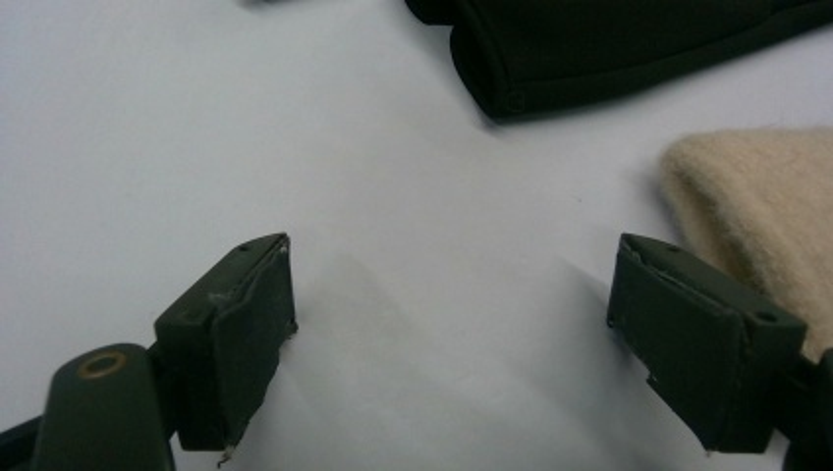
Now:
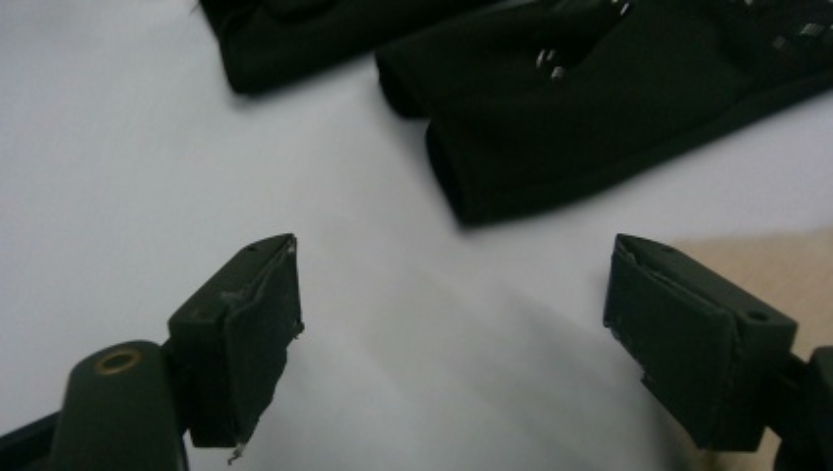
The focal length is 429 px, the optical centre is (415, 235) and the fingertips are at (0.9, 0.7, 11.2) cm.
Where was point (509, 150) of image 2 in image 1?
[544, 40]
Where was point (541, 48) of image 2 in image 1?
out of view
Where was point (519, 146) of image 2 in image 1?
[554, 37]
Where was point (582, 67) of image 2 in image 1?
out of view
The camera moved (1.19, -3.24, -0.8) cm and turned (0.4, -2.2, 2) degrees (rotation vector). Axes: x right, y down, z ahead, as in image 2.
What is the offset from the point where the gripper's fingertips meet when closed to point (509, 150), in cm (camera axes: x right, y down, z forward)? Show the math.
Same point in image 1: (544, 40)
Lens distortion: small
Without the rotation = (544, 40) rotated by (-0.4, 2.2, -2) degrees = (555, 37)
Parallax in y = 37 − 150 = -113 px
Pixels from centre = 37 − 235 = -198 px
Depth = (focal length × move down − pixels from centre × move ahead) / parallax = (429 × (-3.24) − (-198) × (-0.8)) / (-113) = (-1389.96 − 158.4) / (-113) = -1548.36 / (-113) = 13.7 cm
Right of the camera = (x − centre x) × depth / focal length = (509 − 415) × 13.7 / 429 = 3.0 cm
Down from the camera = (y − centre y) × depth / focal length = (150 − 235) × 13.7 / 429 = -2.7 cm
From the fingertips = (right, down, depth) − fingertips = (3.0, -2.7, 13.7) − (0.9, 0.7, 11.2) = (2.1, -3.4, 2.5) cm
If I closed now, would that point be between the fingertips? no
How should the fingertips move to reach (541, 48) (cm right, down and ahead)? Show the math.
Same point in image 1: out of view, so can't triangulate
Estimated depth ≈ 16.2 cm
Right of the camera = (x − centre x) × depth / focal length = (541 − 415) × 16.2 / 429 = 4.8 cm
Down from the camera = (y − centre y) × depth / focal length = (48 − 235) × 16.2 / 429 = -7.1 cm
From the fingertips = (right, down, depth) − fingertips = (4.8, -7.1, 16.2) − (0.9, 0.7, 11.2) = (3.9, -7.8, 5.0) cm
If I closed now, would that point be between the fingertips? no
